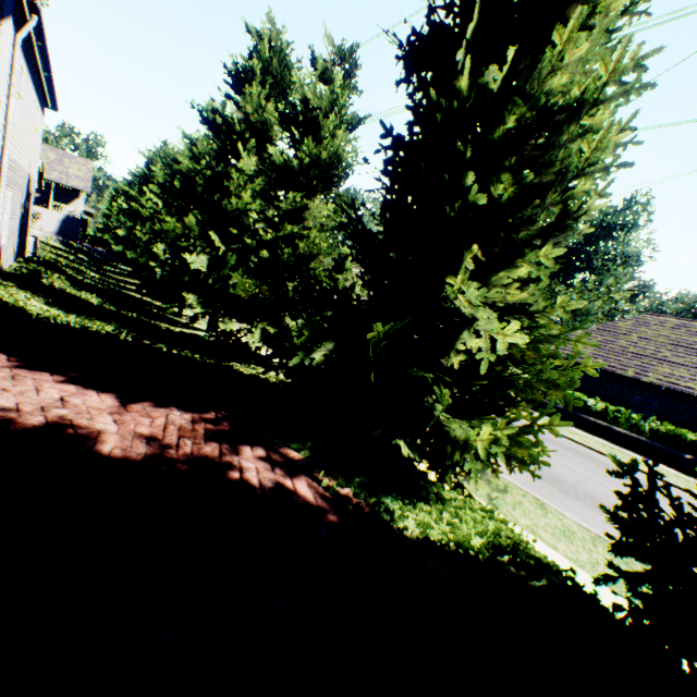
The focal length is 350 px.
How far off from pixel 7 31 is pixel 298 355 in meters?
10.6

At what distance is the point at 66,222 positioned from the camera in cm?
4391

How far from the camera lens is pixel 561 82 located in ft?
14.1

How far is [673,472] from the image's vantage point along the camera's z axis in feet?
49.6

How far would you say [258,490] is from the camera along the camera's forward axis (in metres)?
3.74

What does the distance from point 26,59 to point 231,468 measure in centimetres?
1411

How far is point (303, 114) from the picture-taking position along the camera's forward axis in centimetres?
902

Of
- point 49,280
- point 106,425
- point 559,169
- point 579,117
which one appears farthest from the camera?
point 49,280

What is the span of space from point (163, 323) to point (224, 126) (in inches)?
294

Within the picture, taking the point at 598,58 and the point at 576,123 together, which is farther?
the point at 576,123

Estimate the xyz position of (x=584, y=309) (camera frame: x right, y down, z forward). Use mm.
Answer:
(44569, -7308, 65875)

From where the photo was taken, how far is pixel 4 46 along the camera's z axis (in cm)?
796

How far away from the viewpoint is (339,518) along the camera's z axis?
3732 millimetres

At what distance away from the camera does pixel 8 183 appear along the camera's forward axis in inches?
396

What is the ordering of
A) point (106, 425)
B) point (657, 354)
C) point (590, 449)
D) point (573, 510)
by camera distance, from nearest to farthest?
point (106, 425) → point (573, 510) → point (590, 449) → point (657, 354)

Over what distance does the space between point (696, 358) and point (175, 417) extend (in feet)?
86.3

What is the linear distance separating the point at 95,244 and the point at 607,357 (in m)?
70.4

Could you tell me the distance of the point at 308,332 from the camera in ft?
15.1

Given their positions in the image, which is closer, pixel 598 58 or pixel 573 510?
pixel 598 58

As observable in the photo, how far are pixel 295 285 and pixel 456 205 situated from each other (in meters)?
2.85

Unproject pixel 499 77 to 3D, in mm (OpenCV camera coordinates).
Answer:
(1907, -3422, 4406)

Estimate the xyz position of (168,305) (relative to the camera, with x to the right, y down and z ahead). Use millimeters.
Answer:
(-9124, -2178, 17641)

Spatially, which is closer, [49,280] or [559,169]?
[559,169]
